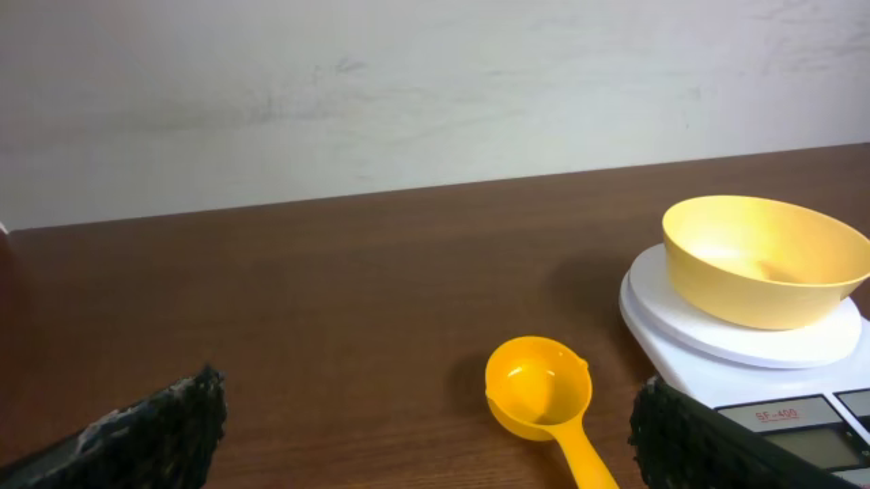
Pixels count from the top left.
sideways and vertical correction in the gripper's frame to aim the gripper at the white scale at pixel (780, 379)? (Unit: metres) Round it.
The in-plane displacement from the gripper axis to the white scale at pixel (780, 379) amounts to 0.21 metres to the right and 0.12 metres down.
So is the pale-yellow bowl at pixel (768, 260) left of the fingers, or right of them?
Pretty sure it's right.
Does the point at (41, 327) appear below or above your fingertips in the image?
The point at (41, 327) appears above the fingertips in the image.
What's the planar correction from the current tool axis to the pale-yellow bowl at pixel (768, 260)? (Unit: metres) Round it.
Shift 0.26 metres to the right and 0.09 metres down.
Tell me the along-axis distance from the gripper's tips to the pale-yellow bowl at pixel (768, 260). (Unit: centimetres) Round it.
Approx. 23 centimetres.
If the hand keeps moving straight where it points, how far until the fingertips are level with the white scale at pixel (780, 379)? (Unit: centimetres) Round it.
Estimated 13 centimetres.
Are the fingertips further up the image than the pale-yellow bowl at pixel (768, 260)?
No.
